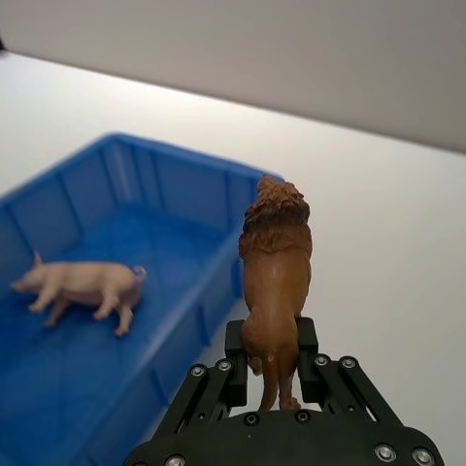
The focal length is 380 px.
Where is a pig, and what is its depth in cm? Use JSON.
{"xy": [82, 285], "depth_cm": 26.6}
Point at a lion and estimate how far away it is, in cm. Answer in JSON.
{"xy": [275, 282], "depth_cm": 15.8}
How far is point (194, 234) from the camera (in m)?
0.349
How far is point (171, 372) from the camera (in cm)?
22.6
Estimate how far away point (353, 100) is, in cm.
50.3
